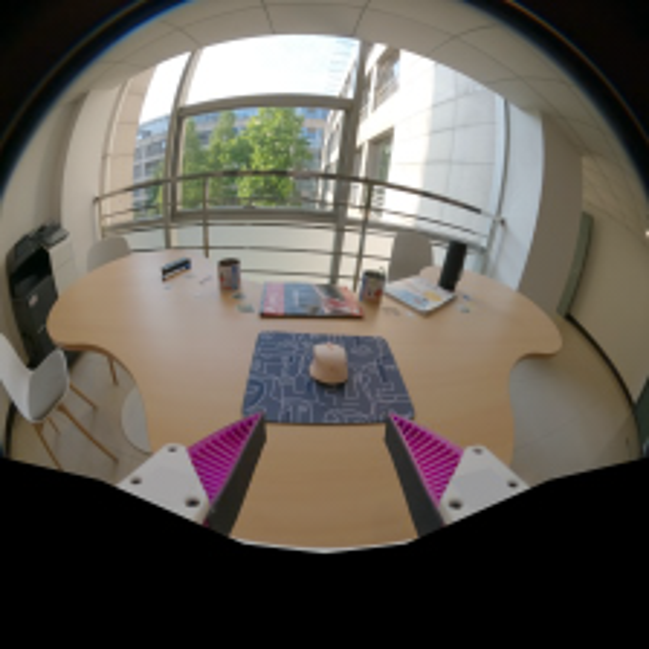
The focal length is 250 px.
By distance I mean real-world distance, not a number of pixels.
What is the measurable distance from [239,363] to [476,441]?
1.594 ft

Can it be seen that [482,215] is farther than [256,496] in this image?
Yes

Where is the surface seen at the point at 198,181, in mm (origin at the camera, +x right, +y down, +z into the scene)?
(-1079, -1217, 1709)

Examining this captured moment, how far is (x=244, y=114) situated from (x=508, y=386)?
239.2 cm

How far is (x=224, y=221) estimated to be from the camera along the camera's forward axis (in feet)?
6.282

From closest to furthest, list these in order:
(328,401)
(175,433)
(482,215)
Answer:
(175,433)
(328,401)
(482,215)

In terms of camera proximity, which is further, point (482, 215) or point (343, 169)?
point (482, 215)

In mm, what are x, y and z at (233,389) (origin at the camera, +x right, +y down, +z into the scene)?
(-165, 119, 427)

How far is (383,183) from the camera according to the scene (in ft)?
5.841

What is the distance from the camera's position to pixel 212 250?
2025 mm

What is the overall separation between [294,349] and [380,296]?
351 mm

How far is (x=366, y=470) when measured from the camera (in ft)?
1.057

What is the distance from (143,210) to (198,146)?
806 mm

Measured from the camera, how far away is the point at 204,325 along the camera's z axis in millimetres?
579

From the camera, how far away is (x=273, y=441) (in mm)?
350

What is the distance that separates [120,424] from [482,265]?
327.9 centimetres

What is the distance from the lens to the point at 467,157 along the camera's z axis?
211.5 centimetres

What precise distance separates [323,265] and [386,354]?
1741mm

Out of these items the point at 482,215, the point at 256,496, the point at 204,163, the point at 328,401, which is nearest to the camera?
the point at 256,496

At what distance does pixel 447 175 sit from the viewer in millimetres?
2485

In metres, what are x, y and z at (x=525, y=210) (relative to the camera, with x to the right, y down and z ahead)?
(1.819, -1.028, 1.540)

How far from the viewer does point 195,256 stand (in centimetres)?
101.0
